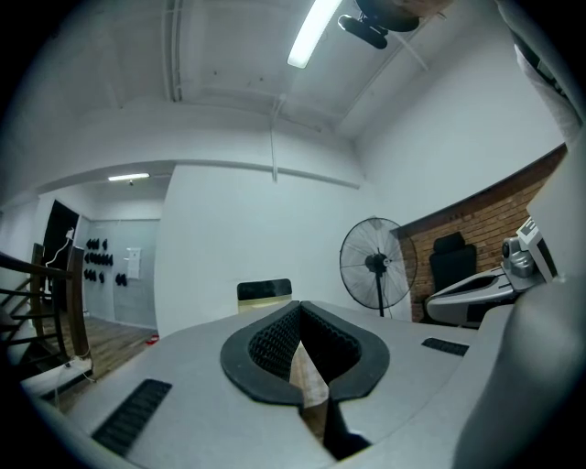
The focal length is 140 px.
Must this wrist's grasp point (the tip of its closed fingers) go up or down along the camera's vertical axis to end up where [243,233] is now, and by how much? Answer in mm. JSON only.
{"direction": "up", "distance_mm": 60}

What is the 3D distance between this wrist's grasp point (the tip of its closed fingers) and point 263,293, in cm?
52.7

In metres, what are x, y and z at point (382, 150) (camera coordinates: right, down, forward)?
(1.220, -1.175, 1.592)

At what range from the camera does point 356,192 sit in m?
1.79

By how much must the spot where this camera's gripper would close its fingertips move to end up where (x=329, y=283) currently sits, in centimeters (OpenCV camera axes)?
(30.7, 41.2, 112.9)

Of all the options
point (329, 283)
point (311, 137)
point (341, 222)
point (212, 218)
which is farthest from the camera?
point (311, 137)

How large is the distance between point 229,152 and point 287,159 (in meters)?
0.64

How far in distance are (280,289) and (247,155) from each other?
52.92 inches

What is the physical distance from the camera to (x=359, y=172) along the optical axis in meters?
1.87

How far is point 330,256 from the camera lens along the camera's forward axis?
1.33 m

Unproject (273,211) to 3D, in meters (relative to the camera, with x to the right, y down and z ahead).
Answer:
(-0.205, -0.211, 1.258)

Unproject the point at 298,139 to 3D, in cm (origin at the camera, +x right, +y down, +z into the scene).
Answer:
(3.3, -124.1, 161.5)

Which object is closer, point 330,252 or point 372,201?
point 330,252

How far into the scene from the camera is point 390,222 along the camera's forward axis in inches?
41.26

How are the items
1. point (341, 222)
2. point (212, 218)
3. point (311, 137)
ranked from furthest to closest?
point (311, 137), point (341, 222), point (212, 218)

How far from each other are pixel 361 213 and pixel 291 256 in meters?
1.11

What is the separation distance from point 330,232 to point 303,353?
1.14 metres

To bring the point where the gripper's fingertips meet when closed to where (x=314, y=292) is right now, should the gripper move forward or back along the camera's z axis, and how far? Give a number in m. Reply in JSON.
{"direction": "forward", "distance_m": 1.054}

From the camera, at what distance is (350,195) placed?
67.67 inches

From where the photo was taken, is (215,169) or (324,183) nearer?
(215,169)

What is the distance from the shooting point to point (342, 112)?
1.56 m

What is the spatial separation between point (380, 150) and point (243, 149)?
182.0cm

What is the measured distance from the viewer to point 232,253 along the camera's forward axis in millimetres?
1025

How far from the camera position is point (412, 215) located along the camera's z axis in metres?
1.33

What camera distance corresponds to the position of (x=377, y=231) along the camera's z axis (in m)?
1.14

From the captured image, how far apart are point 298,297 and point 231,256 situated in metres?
0.64

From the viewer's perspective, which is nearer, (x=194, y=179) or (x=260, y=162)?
(x=194, y=179)
